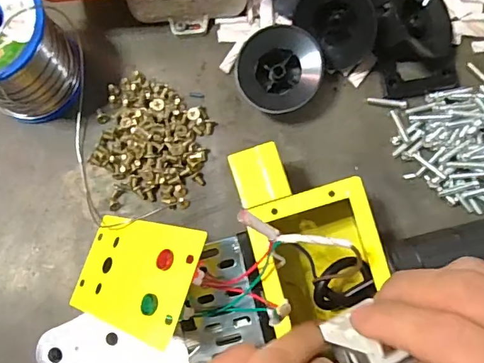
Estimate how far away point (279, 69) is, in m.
0.259
